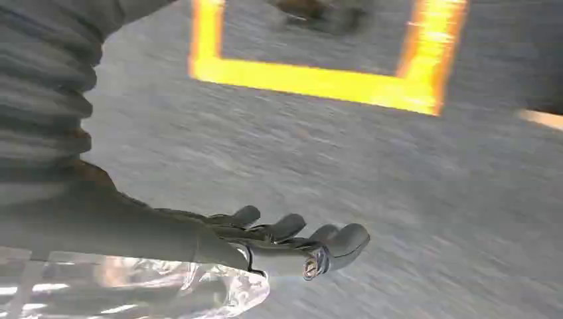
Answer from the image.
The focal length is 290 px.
Relative to the camera, the spot at pixel x=463, y=173 sits at a depth of 58.8 cm.
Straight-line distance, the spot at pixel x=368, y=187 to the spot at pixel x=388, y=185: 4.3 cm.
The spot at pixel x=491, y=142 lies at roughly 56.0 cm from the camera.
From the viewpoint of this photo, the spot at pixel x=435, y=108 is 57.3 cm away.
The image puts the spot at pixel x=515, y=113 at a depth of 53.6 cm.
Between the spot at pixel x=382, y=169 and the spot at pixel x=491, y=142, the distance is 21.1 cm.
The z-distance from the camera to the spot at pixel x=368, y=187 is 65.2 cm.
